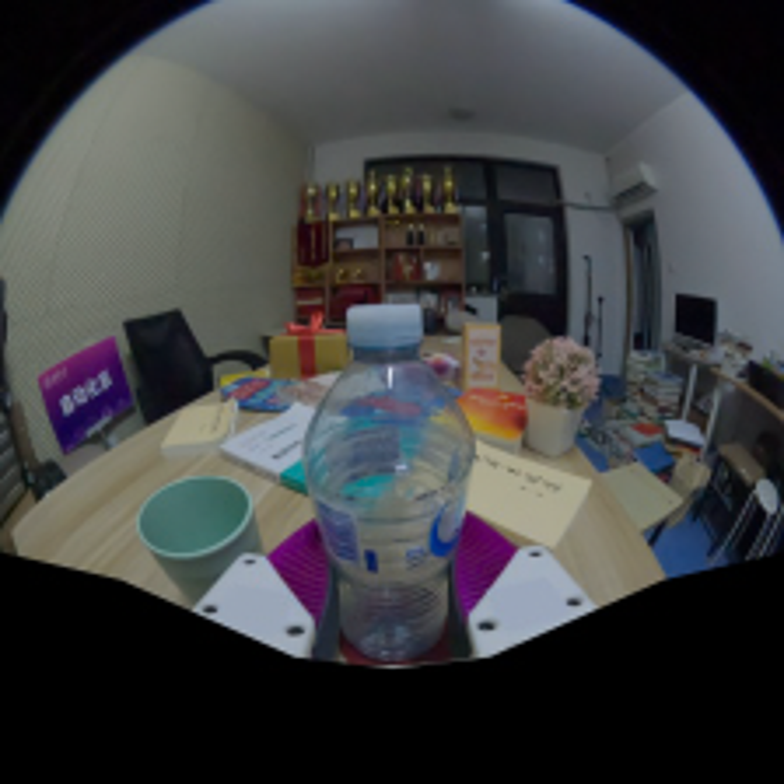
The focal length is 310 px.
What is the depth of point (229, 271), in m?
2.10
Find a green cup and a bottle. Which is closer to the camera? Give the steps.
Green cup: at (194, 526), depth ≈ 17.5 cm
Bottle: at (390, 453), depth ≈ 8.6 cm
Comparison: 8.6 < 17.5
Closer: bottle
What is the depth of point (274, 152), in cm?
222.7
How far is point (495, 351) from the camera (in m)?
0.69
